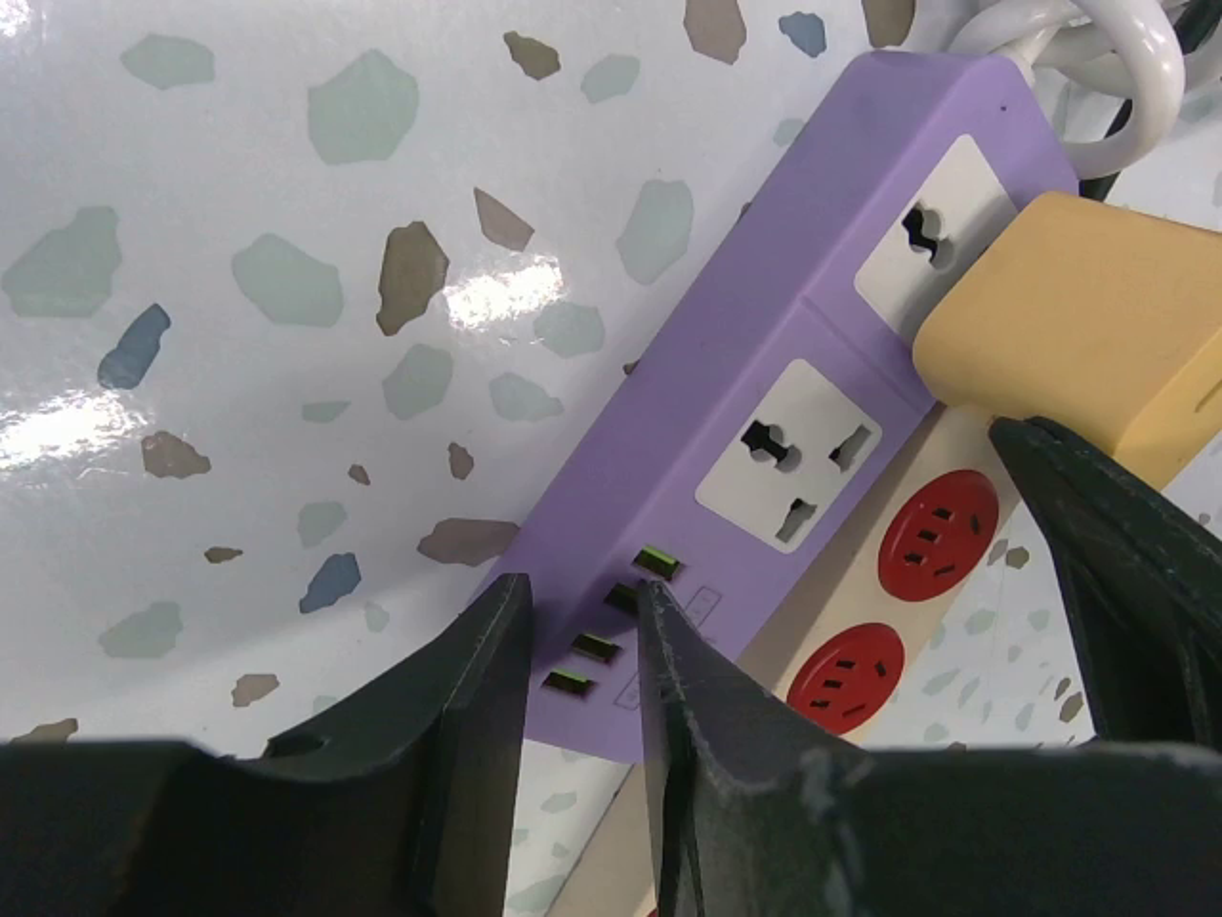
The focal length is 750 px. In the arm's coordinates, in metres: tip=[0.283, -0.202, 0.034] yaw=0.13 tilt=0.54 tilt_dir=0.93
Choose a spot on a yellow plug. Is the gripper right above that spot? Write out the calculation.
Yellow plug: at (1083, 323)
Where the gripper would land: (582, 587)
Error right in the image ≈ 0.072 m
Error up in the image ≈ 0.056 m
Image right, in the arm's axes = (cos(yaw), sin(yaw)) = (cos(0.13), sin(0.13)) = (0.992, 0.130)
Image up, in the arm's axes = (-sin(yaw), cos(yaw)) = (-0.130, 0.992)
Move = error right × image right + error up × image up = 0.072 × (0.992, 0.130) + 0.056 × (-0.130, 0.992) = (0.064, 0.065) m
Goal = tip + move = (0.283, -0.202) + (0.064, 0.065) = (0.347, -0.137) m
Distance to move = √(0.064² + 0.065²) = 0.091 m
Lined up (within 0.02 m)? 0.091 ≥ 0.02, so no
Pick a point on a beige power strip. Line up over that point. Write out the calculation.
Beige power strip: at (837, 597)
Where the gripper would land: (582, 587)
Error right in the image ≈ 0.062 m
Error up in the image ≈ -0.017 m
Image right, in the arm's axes = (cos(yaw), sin(yaw)) = (cos(0.13), sin(0.13)) = (0.992, 0.130)
Image up, in the arm's axes = (-sin(yaw), cos(yaw)) = (-0.130, 0.992)
Move = error right × image right + error up × image up = 0.062 × (0.992, 0.130) + (-0.017) × (-0.130, 0.992) = (0.064, -0.009) m
Goal = tip + move = (0.283, -0.202) + (0.064, -0.009) = (0.347, -0.211) m
Distance to move = √(0.064² + (-0.009)²) = 0.065 m
Already lined up (within 0.02 m)? 0.065 ≥ 0.02, so no
